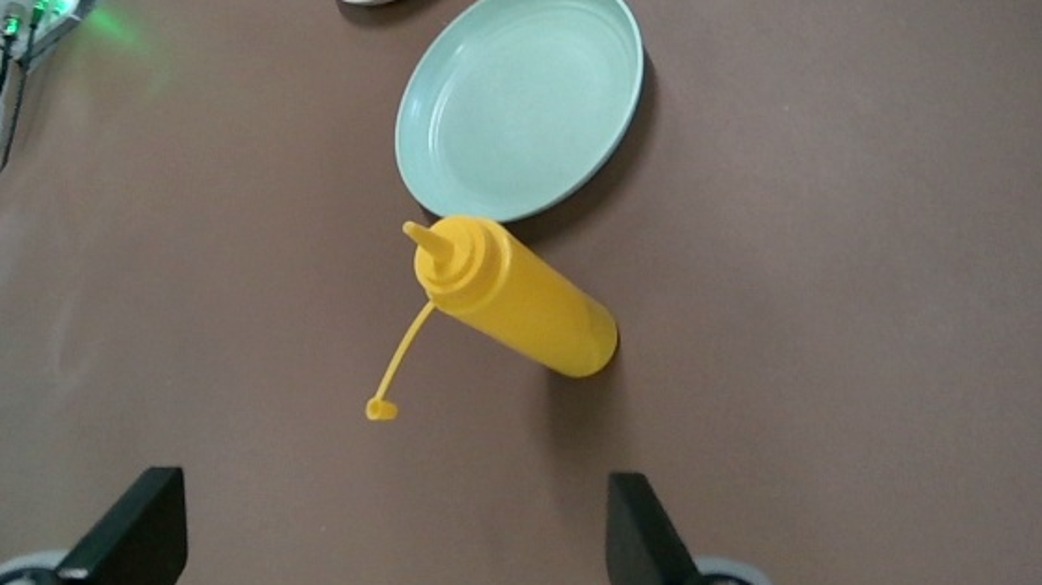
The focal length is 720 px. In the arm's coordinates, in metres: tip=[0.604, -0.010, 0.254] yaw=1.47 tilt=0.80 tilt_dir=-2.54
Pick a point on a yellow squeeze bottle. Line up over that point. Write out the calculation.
Yellow squeeze bottle: at (479, 276)
Where the gripper would land: (713, 531)
Gap right in the image ≈ -0.045 m
Gap up in the image ≈ 0.101 m
Image right, in the arm's axes = (cos(yaw), sin(yaw)) = (cos(1.47), sin(1.47)) = (0.101, 0.995)
Image up, in the arm's axes = (-sin(yaw), cos(yaw)) = (-0.995, 0.101)
Move = gap right × image right + gap up × image up = -0.045 × (0.101, 0.995) + 0.101 × (-0.995, 0.101) = (-0.105, -0.035) m
Target = tip + move = (0.604, -0.010) + (-0.105, -0.035) = (0.499, -0.045) m
Length of the move = √((-0.105)² + (-0.035)²) = 0.111 m
Already lined up (within 0.02 m)? 0.111 ≥ 0.02, so no
